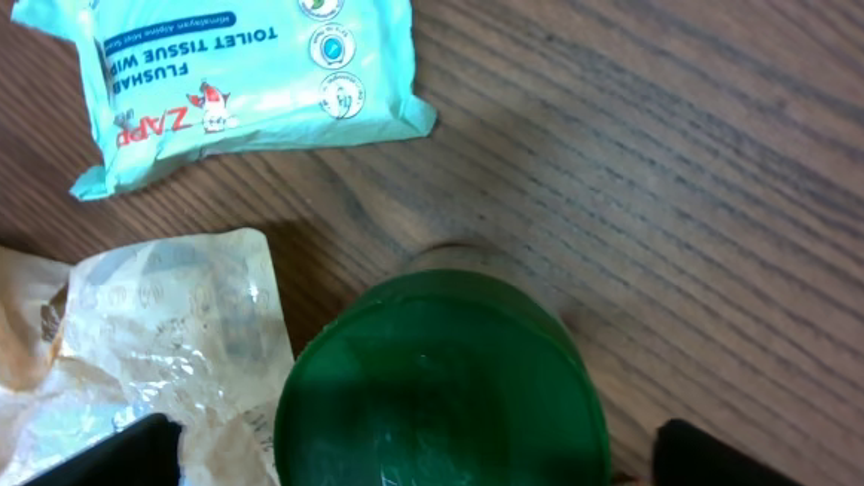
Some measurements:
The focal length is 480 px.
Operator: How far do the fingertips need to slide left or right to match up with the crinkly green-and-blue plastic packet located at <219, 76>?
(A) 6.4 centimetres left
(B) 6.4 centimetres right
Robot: A
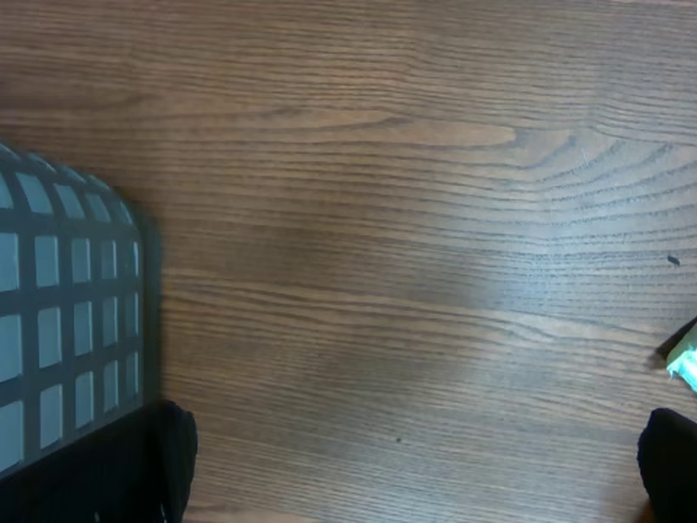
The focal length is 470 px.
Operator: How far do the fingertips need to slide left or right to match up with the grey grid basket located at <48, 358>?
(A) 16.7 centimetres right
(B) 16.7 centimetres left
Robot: B
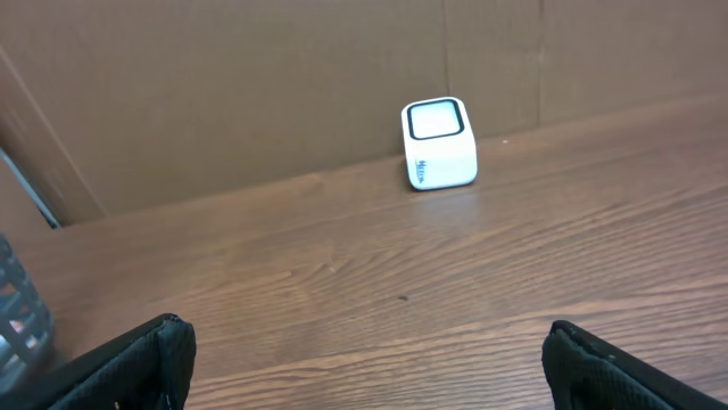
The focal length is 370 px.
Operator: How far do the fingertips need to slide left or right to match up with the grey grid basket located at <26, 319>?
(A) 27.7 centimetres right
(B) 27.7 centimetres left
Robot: B
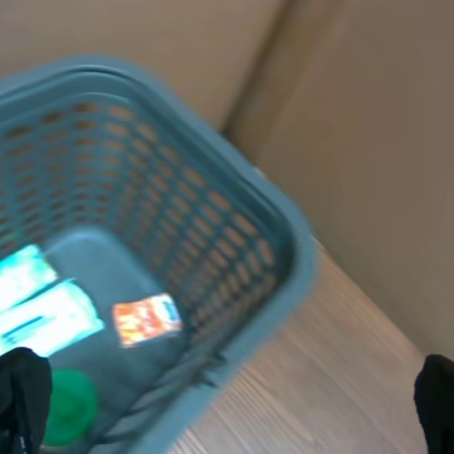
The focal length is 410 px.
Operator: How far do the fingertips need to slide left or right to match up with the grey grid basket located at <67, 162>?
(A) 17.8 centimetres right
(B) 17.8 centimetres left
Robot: B
